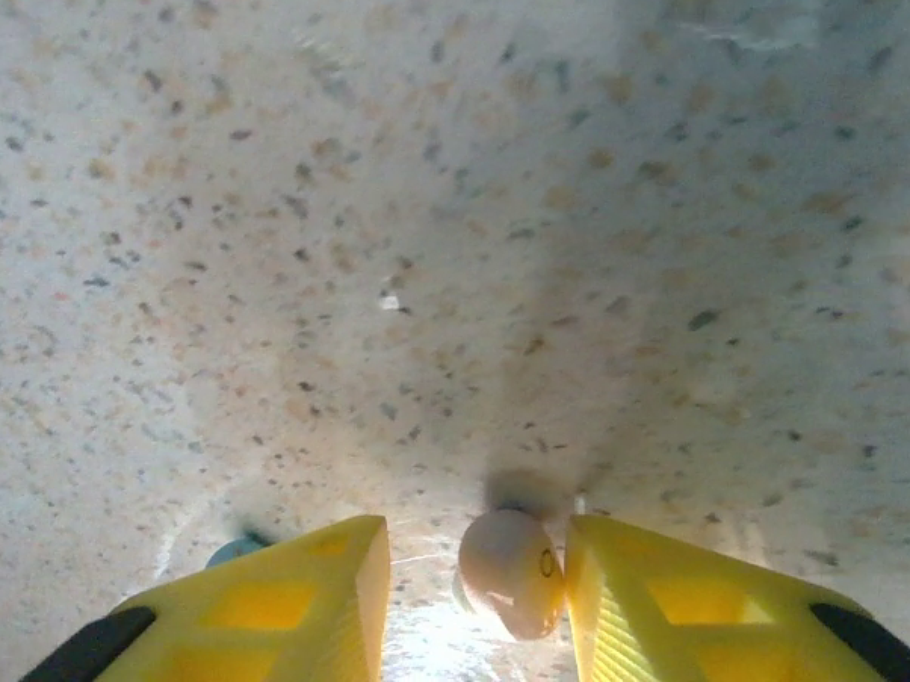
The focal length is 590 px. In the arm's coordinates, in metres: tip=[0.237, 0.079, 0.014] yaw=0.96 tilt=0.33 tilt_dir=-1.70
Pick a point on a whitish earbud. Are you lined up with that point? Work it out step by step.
Whitish earbud: pixel (513, 573)
Going straight down, the gripper lands at: (476, 544)
Error right in the picture ≈ 0.007 m
Error up in the picture ≈ 0.004 m
Picture right, in the arm's axes = (cos(yaw), sin(yaw)) = (cos(0.96), sin(0.96)) = (0.574, 0.819)
Picture up, in the arm's axes = (-sin(yaw), cos(yaw)) = (-0.819, 0.574)
Move = error right × picture right + error up × picture up = 0.007 × (0.574, 0.819) + 0.004 × (-0.819, 0.574) = (0.001, 0.008) m
Goal = tip + move = (0.237, 0.079) + (0.001, 0.008) = (0.238, 0.087) m
Distance to move = √(0.001² + 0.008²) = 0.008 m
Lined up (within 0.02 m)? 0.008 < 0.02, so yes
